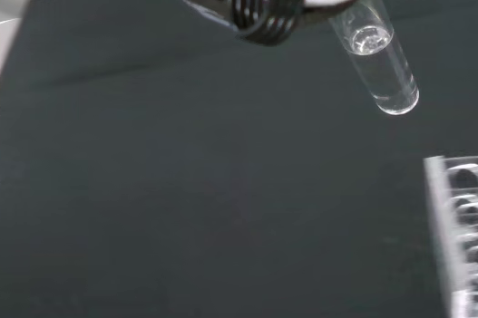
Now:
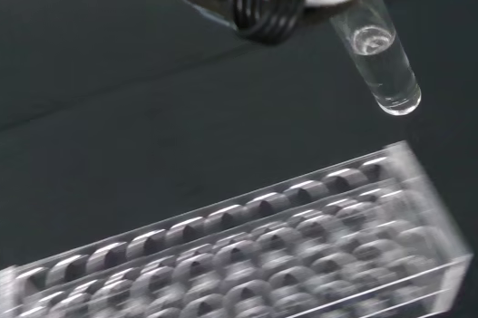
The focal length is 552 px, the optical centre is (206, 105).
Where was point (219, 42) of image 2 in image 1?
out of view
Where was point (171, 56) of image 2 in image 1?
out of view
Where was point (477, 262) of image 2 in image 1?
out of view
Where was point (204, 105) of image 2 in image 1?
out of view
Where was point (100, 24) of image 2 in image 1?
out of view
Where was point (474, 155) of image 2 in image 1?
out of view
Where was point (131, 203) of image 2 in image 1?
out of view
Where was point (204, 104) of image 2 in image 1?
out of view
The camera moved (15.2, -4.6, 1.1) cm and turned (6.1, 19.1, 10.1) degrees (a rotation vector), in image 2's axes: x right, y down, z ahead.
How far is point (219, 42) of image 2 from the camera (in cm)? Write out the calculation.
In image 1: out of view, so can't triangulate
Depth ~ 54.3 cm
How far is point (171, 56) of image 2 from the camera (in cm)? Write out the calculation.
In image 1: out of view, so can't triangulate
Depth ~ 54.0 cm
